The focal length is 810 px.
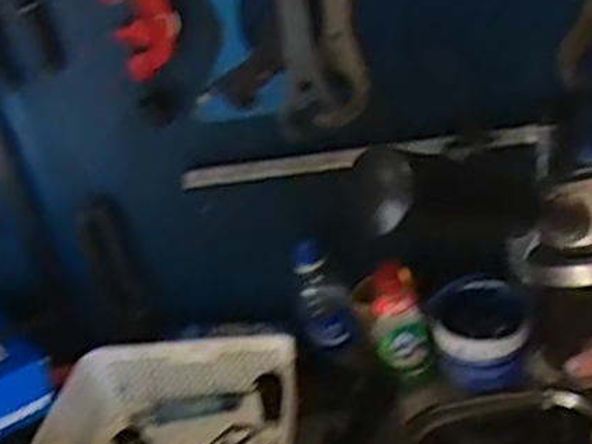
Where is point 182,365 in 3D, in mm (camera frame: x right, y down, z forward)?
(-127, 161, 911)

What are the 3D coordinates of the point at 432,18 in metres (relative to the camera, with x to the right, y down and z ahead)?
(0.156, -0.231, 0.935)

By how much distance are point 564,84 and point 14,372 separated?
0.633 m

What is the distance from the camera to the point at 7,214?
2.930 ft

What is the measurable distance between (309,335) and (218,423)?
0.463ft

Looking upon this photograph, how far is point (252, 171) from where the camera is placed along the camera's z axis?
0.862 meters

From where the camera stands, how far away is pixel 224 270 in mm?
916

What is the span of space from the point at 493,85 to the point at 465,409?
0.373 m

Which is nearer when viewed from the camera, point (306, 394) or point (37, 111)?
point (37, 111)

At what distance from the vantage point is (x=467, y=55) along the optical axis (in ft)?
3.077

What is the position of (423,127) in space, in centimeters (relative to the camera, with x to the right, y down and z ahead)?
(16.2, -11.9, 103.1)

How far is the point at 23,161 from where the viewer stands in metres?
0.869

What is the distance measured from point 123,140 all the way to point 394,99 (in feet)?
1.169

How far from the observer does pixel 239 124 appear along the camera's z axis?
84.6 centimetres

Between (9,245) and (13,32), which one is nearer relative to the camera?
(13,32)

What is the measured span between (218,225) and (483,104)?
34.6cm

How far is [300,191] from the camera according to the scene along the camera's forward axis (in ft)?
2.842

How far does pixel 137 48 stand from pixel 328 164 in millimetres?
219

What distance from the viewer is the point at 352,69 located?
819 millimetres

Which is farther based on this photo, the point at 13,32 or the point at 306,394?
the point at 306,394

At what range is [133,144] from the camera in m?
0.853
